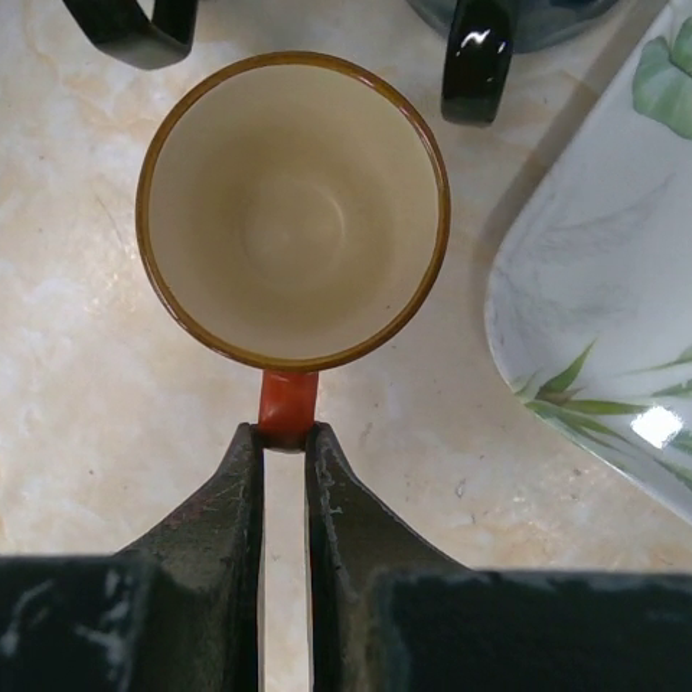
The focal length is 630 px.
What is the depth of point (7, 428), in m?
0.262
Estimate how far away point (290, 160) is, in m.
0.132
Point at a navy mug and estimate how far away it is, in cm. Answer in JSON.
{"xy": [492, 29], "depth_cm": 13.9}
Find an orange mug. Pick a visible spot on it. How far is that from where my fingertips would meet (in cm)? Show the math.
Where the fingertips would meet: at (290, 436), depth ≈ 14.9 cm
Orange mug: at (296, 198), depth ≈ 13.5 cm
Forward = object depth − fingertip depth = 13.5 − 14.9 = -1.4 cm
Right of the fingertips ≈ 0.2 cm
Down from the fingertips ≈ -5.3 cm
Distance = √(forward² + right² + down²) = √((-1.4)² + 0.2² + (-5.3)²) = 5.5 cm
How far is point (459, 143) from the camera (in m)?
0.214
